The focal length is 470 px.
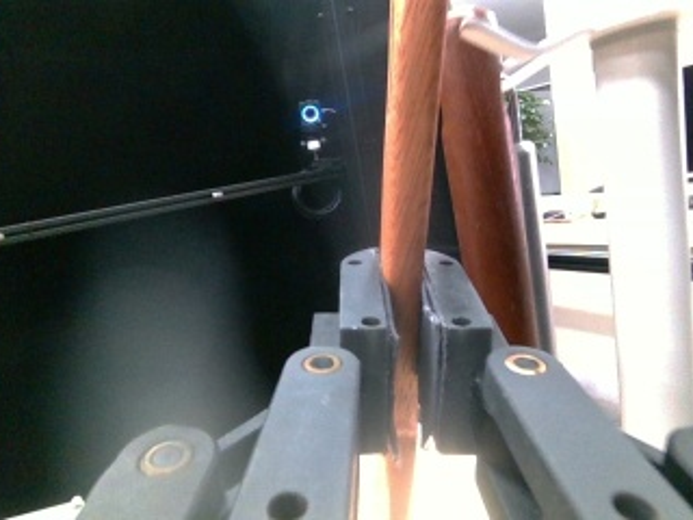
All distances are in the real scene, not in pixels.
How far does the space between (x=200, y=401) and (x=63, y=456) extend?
353 millimetres

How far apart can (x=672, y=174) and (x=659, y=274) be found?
2.5 centimetres

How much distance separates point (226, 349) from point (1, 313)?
1.872ft

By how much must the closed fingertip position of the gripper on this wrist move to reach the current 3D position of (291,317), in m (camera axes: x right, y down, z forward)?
(-0.193, 0.184, 1.452)

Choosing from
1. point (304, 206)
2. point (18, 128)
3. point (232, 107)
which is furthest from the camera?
point (304, 206)

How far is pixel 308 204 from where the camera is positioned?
61.51 inches

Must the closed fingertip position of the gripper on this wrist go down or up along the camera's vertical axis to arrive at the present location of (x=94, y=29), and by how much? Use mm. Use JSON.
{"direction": "up", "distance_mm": 575}

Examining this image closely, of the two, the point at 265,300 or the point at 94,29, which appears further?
the point at 265,300

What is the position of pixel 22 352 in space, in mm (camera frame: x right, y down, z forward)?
(-763, 217, 1118)

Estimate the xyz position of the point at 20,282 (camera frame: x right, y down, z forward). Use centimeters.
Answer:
(-75.6, 5.3, 110.0)

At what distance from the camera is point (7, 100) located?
107.1 cm

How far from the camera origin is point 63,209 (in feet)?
3.740

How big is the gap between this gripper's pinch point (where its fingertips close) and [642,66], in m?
0.080

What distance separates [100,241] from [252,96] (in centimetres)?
60.9

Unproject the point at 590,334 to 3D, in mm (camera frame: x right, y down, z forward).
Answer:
(765, 235, 1457)

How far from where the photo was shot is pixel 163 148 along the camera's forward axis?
1279 mm

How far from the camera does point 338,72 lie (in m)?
1.459

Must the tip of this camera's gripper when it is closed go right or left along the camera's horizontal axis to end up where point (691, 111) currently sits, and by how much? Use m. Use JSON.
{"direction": "right", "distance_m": 1.033}

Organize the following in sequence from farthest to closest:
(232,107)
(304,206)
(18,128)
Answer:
(304,206) → (232,107) → (18,128)

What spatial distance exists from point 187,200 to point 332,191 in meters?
0.486

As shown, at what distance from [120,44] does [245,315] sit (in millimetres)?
812

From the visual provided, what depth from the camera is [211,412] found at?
1.410 m

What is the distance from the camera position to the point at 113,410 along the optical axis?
1.246 metres

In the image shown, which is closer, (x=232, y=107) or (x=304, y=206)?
(x=232, y=107)

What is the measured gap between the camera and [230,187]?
136.4 centimetres

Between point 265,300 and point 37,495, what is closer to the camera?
point 37,495

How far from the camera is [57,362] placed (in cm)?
116.1
